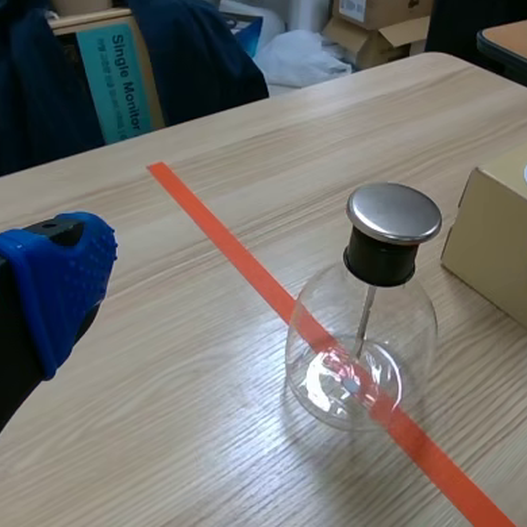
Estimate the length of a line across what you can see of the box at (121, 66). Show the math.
True size: about 8.4 cm
Endpoints: (83, 85), (148, 54)
Size in pixels = sqrt((148 - 83)^2 + (85 - 54)^2) = 72 px
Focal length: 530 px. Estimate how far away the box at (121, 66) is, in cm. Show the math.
Depth = focal length * true size / size in pixels = 530 * 8.4 / 72 = 61.8 cm
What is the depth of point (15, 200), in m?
0.505
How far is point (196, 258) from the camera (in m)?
0.456
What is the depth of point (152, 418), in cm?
34.2
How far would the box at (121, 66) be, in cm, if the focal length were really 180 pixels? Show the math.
Depth = focal length * true size / size in pixels = 180 * 8.4 / 72 = 21.0 cm
